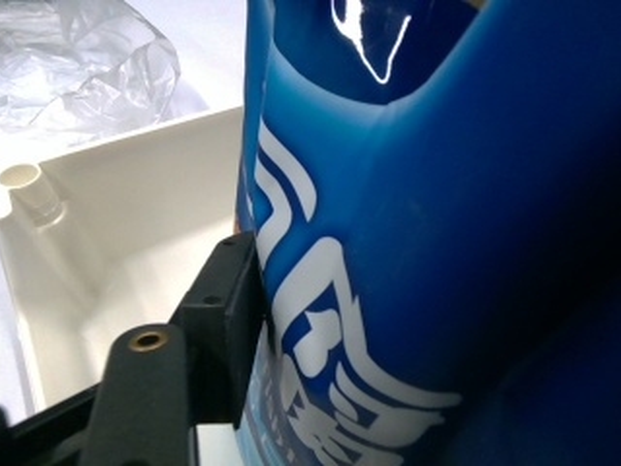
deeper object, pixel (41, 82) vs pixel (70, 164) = pixel (41, 82)
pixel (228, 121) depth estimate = 9 inches
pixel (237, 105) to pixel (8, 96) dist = 10 inches
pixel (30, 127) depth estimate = 10 inches
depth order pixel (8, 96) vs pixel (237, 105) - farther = pixel (8, 96)
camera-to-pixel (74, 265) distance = 9 inches
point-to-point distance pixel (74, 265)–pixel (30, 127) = 4 inches
